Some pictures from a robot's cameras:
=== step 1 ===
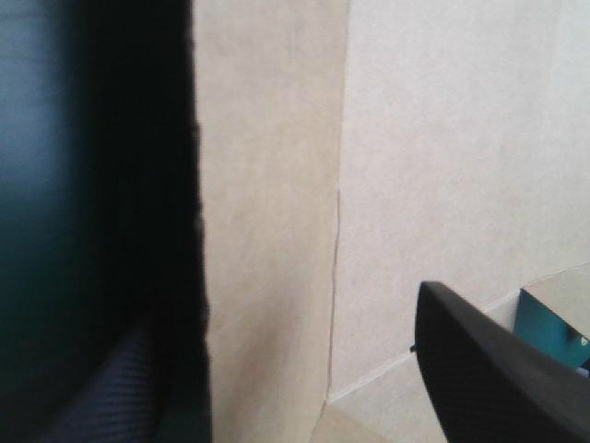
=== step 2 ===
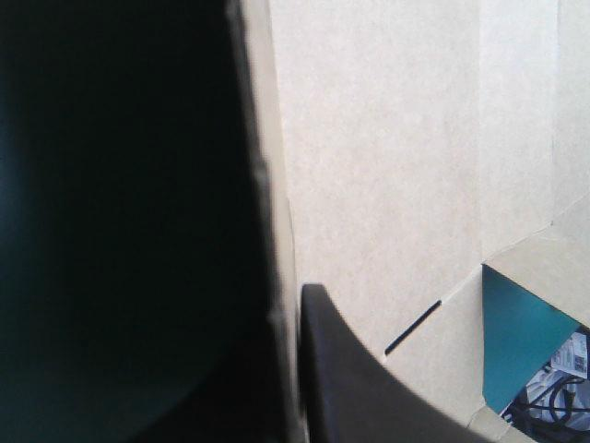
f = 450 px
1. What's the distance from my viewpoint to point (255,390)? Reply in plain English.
I'd estimate 0.071 m.
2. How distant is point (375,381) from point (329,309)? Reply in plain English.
Roughly 0.028 m.
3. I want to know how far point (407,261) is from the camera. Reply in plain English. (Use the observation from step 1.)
Point (407,261) sits about 0.232 m away.
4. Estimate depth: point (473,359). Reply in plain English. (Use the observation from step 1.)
Its depth is about 0.087 m.
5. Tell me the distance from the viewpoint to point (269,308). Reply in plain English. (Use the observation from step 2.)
I'd estimate 0.101 m.
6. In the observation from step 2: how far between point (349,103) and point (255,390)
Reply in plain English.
Just about 0.154 m.
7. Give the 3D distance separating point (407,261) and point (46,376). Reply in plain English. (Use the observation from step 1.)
About 0.183 m.
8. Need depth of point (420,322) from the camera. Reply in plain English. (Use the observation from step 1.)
It's about 0.115 m away.
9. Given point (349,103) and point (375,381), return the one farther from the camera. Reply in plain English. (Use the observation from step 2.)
Point (349,103).
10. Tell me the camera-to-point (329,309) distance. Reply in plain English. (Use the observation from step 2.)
About 0.100 m from the camera.
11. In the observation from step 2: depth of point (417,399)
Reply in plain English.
Around 0.069 m.
